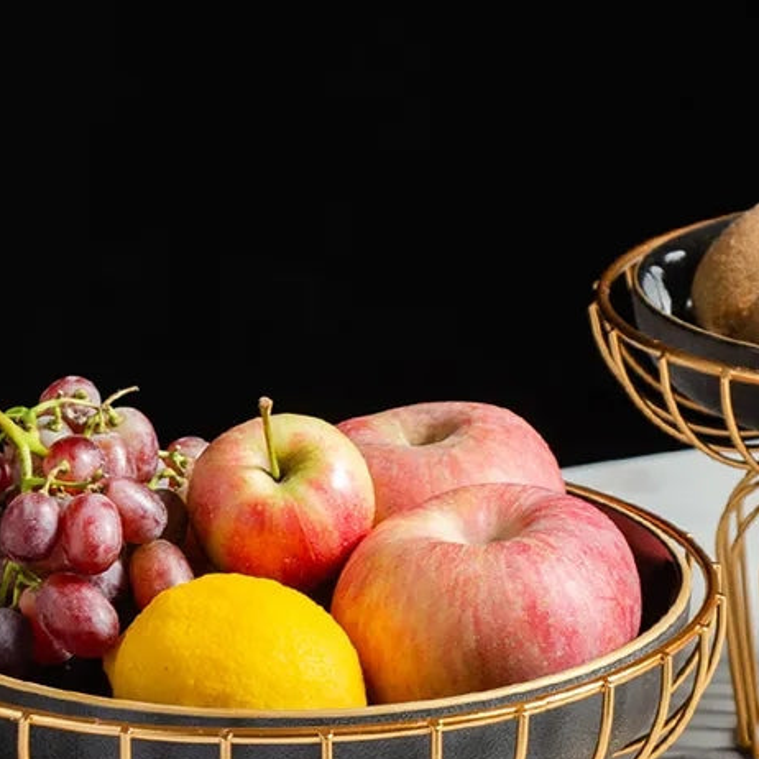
[request] dist the bunch of red grapes seen at (x=36, y=526) to the yellow lemon seen at (x=237, y=648)?
[reply] 7.0 cm
[request] Estimate the actual length of the red apple seen at (x=485, y=592).
[reply] 8.5 cm
[request] How far is the black ceramic bowl seen at (x=316, y=745) from the red apple seen at (x=485, y=592)?
[reply] 6.8 cm
[request] distance camera the bunch of red grapes seen at (x=36, y=526)
[reply] 110.6 cm
